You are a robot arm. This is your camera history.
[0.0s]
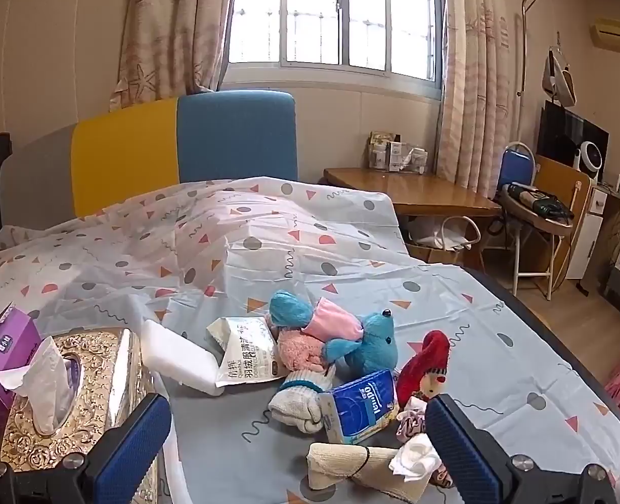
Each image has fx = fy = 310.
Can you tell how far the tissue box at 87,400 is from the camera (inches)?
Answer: 6.4 in
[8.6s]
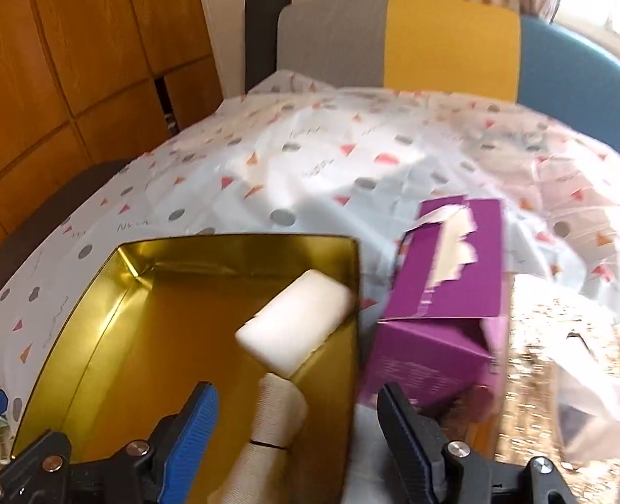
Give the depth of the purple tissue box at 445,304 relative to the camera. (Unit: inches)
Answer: 4.9 in
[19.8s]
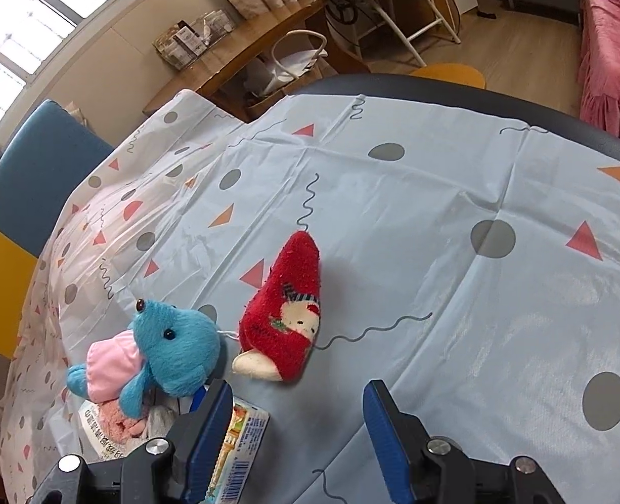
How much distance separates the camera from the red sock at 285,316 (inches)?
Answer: 7.6 in
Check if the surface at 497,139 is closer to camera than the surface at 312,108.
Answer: yes
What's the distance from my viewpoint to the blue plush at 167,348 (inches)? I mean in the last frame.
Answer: 7.4 in
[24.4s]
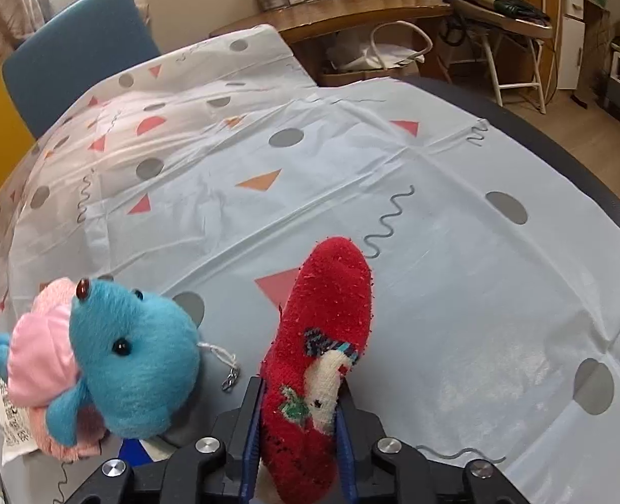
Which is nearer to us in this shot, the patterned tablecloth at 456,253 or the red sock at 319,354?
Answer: the red sock
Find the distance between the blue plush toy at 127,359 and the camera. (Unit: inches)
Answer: 4.2 in
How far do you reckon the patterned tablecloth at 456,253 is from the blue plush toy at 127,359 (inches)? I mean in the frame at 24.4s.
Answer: 6.8 in
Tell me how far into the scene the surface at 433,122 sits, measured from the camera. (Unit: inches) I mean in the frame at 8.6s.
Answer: 26.3 in
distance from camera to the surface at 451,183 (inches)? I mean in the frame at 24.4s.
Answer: 7.6 in
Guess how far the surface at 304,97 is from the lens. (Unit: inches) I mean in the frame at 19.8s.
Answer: 14.8 in
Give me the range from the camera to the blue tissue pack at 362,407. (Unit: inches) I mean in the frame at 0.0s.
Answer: 9.6 in
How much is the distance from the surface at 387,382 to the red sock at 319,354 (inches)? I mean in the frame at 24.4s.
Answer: 1.9 in
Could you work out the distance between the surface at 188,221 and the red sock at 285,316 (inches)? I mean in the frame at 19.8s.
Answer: 8.7 in
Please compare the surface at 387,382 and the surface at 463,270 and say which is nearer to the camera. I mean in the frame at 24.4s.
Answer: the surface at 387,382
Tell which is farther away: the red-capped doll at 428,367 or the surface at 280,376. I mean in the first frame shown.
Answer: the surface at 280,376
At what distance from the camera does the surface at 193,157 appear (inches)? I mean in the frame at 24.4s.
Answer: 11.2 in
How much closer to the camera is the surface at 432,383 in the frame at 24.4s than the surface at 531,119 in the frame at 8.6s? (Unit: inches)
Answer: 17.2 in
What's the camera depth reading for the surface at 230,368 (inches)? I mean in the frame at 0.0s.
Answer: 11.9 in
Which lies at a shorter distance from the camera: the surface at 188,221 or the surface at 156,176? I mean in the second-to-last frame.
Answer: the surface at 188,221
